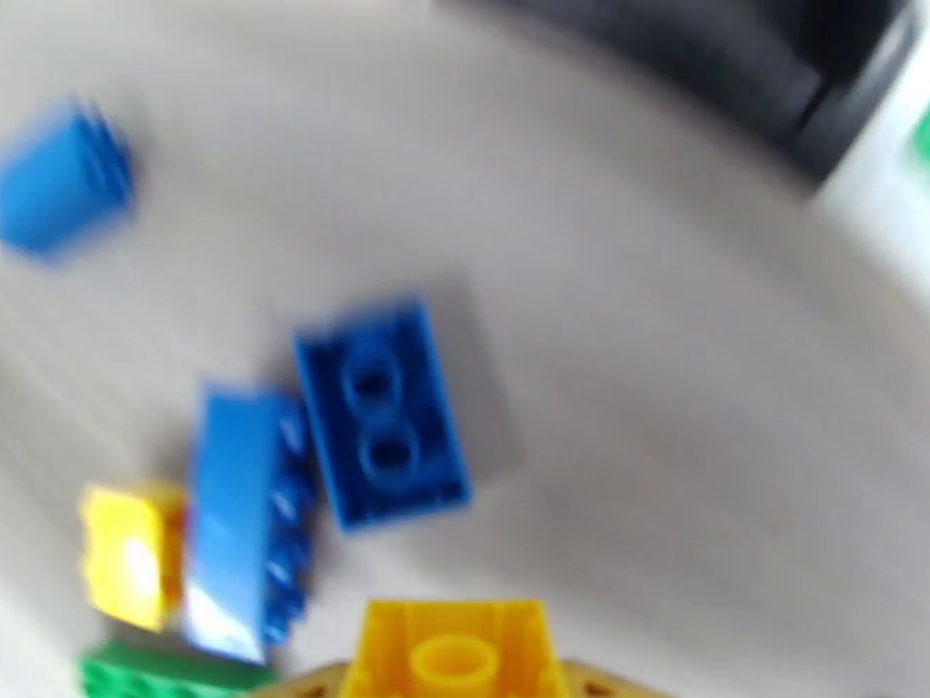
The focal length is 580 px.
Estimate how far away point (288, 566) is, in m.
0.128
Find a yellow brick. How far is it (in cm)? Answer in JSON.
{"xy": [134, 527], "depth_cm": 12.1}
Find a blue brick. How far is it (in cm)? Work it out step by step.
Position in the image: (372, 382)
Edge pixels: (354, 318), (406, 515)
Apparent span = sqrt((406 - 354)^2 + (515 - 318)^2) = 204 px
Actual span: about 4.7 cm
Distance from the camera = focal length * actual span / apparent span = 580 * 4.7 / 204 = 13.4 cm
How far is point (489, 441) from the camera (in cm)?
15.2
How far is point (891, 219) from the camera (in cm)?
11.8
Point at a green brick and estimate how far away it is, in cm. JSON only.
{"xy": [138, 691], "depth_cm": 13.2}
